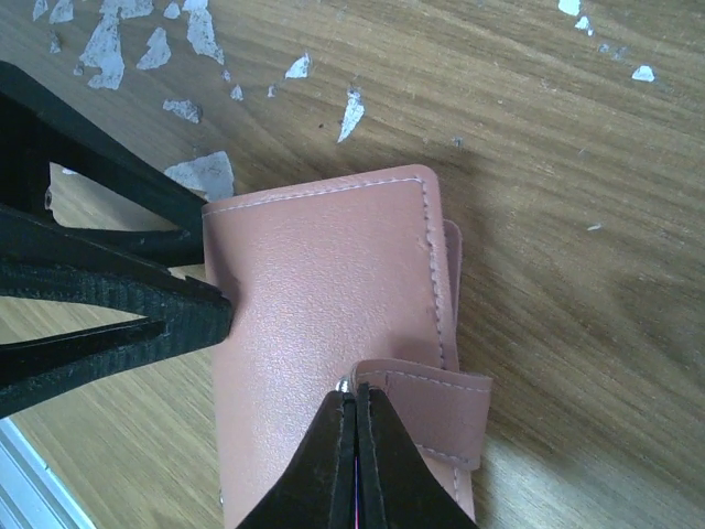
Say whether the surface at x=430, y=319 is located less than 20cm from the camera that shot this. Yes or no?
yes
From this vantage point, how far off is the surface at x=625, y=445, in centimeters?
10.0
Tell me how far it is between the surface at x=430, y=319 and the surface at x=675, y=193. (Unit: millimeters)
60
